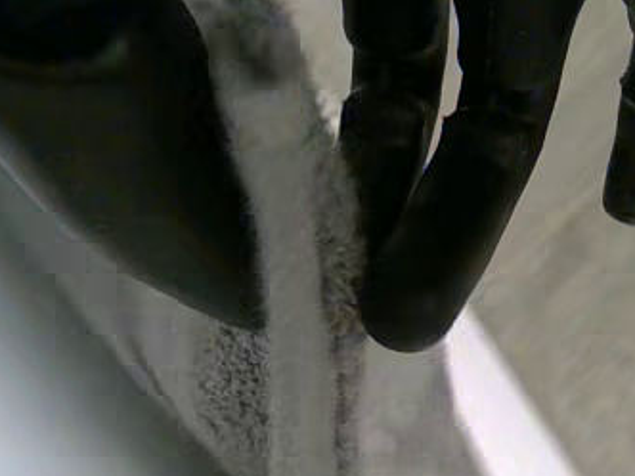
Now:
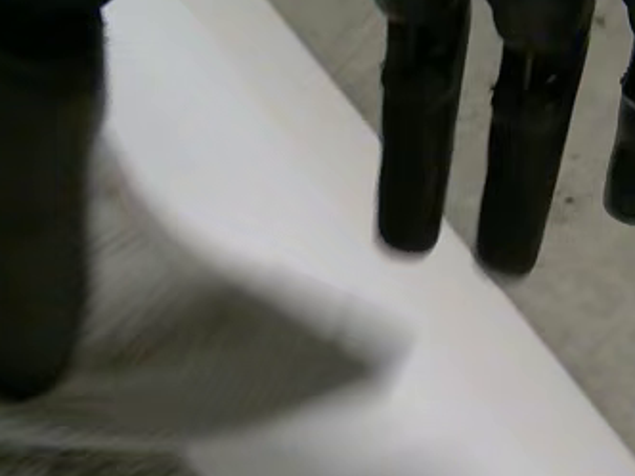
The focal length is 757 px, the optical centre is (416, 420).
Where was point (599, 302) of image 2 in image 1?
out of view
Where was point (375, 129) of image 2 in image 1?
[501, 350]
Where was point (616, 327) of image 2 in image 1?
out of view
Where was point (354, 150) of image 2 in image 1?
[480, 372]
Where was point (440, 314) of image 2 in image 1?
out of view
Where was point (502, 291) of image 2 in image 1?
out of view
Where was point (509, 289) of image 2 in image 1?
out of view
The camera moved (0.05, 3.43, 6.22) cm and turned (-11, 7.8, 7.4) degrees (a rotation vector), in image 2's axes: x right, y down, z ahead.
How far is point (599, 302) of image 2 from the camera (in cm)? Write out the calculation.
Same point in image 1: out of view, so can't triangulate
Depth by eye ≈ 52.9 cm
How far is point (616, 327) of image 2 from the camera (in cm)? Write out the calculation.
Same point in image 1: out of view, so can't triangulate
Depth by eye ≈ 52.7 cm
